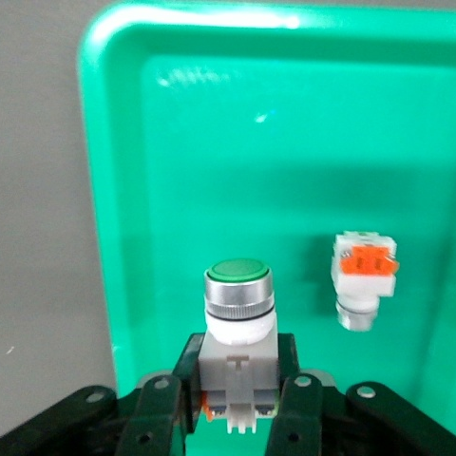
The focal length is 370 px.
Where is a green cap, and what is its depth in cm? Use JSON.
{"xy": [242, 270], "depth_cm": 15.2}
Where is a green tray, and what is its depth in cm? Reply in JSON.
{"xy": [256, 130], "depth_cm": 23.6}
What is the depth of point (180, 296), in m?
0.279
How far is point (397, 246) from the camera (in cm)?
26.0
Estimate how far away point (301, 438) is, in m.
0.085
